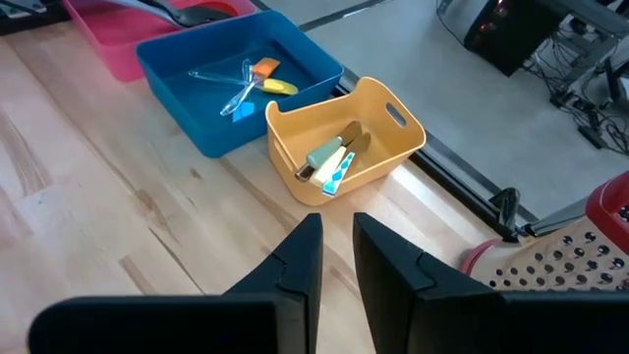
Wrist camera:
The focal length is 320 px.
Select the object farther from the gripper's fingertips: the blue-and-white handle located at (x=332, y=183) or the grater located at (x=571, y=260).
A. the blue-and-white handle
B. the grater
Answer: B
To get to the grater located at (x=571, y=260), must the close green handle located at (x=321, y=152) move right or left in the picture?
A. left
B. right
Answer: B
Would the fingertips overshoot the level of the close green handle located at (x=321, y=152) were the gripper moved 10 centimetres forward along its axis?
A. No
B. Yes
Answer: A
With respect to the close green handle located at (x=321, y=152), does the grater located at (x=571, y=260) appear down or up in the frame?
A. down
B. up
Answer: A
